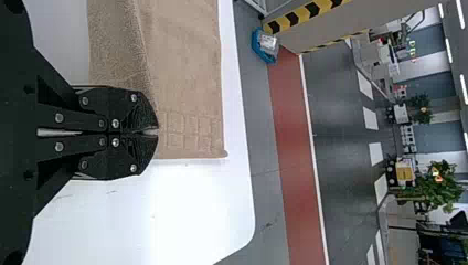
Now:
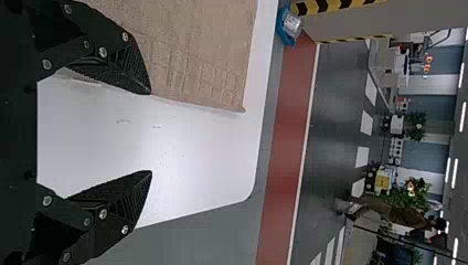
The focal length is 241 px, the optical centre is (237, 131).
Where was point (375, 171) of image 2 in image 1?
[394, 164]
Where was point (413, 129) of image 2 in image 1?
[419, 113]
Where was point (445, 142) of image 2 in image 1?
[455, 118]
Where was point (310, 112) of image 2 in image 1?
[310, 122]
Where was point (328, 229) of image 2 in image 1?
[362, 237]
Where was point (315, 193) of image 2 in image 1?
[337, 203]
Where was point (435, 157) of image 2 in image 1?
[450, 135]
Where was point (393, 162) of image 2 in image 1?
[409, 151]
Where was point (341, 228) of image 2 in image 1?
[376, 232]
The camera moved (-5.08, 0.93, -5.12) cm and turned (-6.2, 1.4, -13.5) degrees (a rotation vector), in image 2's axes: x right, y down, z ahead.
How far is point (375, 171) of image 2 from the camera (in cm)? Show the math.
In image 1: (394, 164)
Lens distortion: small
With the camera's turn undone = (394, 164) rotated by (6.2, -1.4, 13.5) degrees = (375, 171)
Parallax in x = 375 − 375 = 0 px, too small to triangulate
Depth by eye ≈ 801.6 cm
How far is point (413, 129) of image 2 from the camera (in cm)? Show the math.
In image 1: (419, 113)
Lens distortion: small
With the camera's turn undone = (419, 113) rotated by (6.2, -1.4, 13.5) degrees = (413, 129)
Parallax in x = 413 − 413 = 0 px, too small to triangulate
Depth by eye ≈ 1188.2 cm
